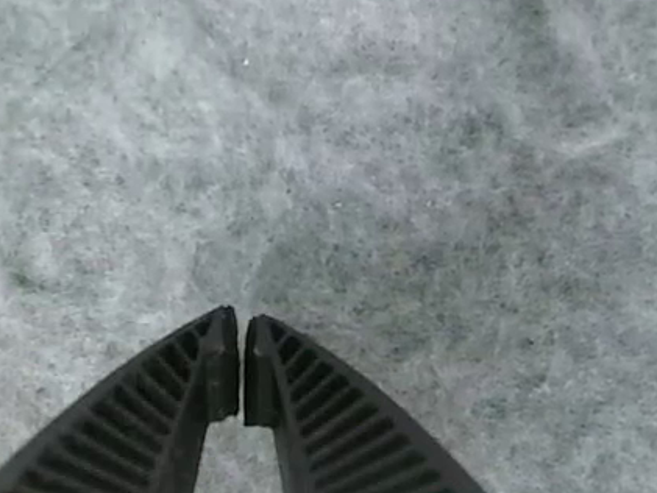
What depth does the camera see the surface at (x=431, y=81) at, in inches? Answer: 5.9
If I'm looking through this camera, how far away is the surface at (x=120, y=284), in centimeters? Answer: 14.3
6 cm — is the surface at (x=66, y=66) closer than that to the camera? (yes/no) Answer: no
